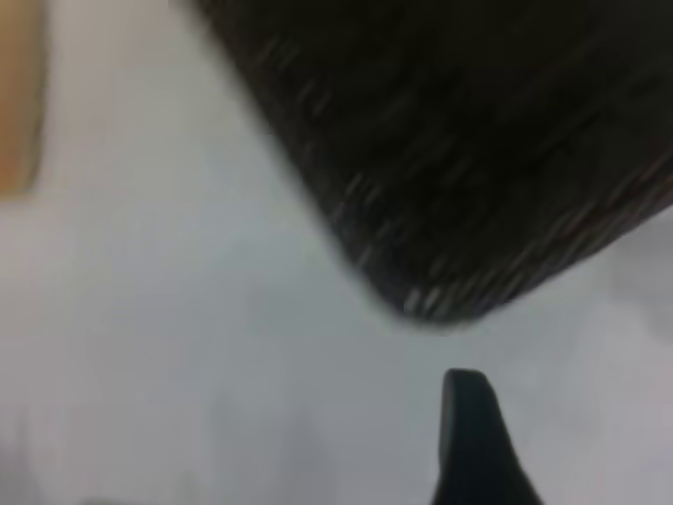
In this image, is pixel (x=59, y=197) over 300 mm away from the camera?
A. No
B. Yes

B

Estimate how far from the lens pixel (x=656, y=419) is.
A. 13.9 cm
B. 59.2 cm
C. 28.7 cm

C

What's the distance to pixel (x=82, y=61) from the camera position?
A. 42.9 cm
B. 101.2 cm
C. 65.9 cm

A

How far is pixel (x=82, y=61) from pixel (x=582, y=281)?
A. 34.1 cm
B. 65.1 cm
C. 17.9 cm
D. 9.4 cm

A

